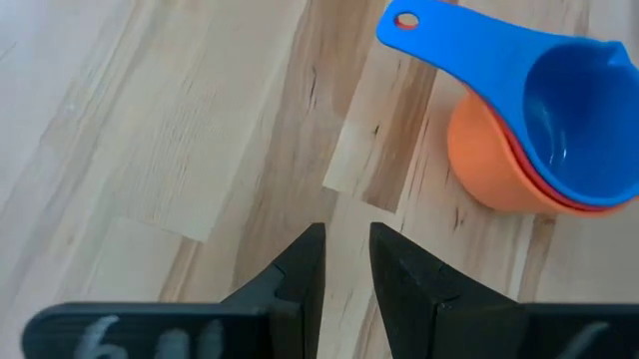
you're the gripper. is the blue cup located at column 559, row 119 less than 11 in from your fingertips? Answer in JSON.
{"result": true}
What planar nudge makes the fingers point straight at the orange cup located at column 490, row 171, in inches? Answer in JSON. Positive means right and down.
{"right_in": 3, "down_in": 0}
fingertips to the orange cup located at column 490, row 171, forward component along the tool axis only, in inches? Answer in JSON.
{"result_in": 2}
